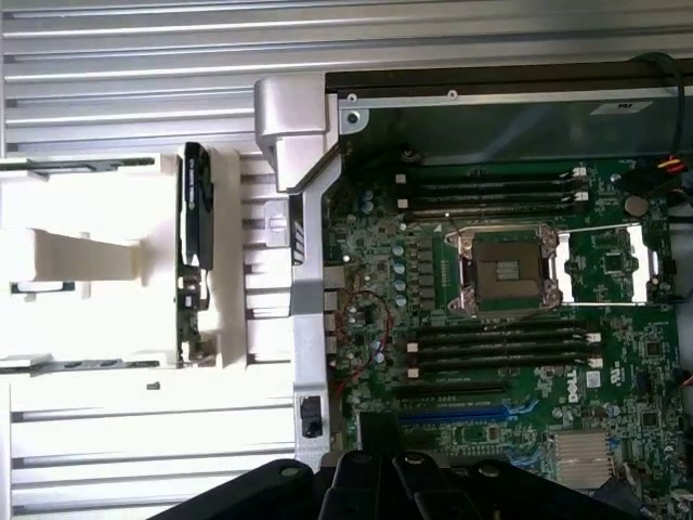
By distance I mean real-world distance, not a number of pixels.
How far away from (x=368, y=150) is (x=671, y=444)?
352 millimetres

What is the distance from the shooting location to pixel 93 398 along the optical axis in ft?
1.216

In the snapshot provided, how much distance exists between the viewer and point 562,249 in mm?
350

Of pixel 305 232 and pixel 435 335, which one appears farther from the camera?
pixel 435 335

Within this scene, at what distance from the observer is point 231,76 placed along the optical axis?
38.4 cm

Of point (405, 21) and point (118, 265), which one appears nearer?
point (118, 265)

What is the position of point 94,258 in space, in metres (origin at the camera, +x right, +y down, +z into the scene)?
(-0.176, -0.005, 0.296)

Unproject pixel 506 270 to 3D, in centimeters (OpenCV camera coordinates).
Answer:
(13.5, 0.4, 35.8)

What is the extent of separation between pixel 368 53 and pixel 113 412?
39.3cm

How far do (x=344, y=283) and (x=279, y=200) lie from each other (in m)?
0.095

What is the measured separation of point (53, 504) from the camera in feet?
1.208

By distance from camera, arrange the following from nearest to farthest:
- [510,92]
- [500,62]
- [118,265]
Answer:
1. [510,92]
2. [118,265]
3. [500,62]

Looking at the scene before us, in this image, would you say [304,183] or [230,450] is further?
[230,450]

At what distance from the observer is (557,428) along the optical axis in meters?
0.355

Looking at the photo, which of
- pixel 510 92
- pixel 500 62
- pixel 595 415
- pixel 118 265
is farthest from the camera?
pixel 500 62

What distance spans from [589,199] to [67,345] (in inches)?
18.40

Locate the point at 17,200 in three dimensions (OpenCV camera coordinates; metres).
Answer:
(-0.289, -0.056, 0.371)

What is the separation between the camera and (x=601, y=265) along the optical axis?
1.182 ft

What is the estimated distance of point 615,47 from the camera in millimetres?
384

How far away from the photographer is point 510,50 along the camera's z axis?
15.12 inches

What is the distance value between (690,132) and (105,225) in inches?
16.67

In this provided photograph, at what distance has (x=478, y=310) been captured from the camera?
0.357 meters

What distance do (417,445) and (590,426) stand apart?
0.147m
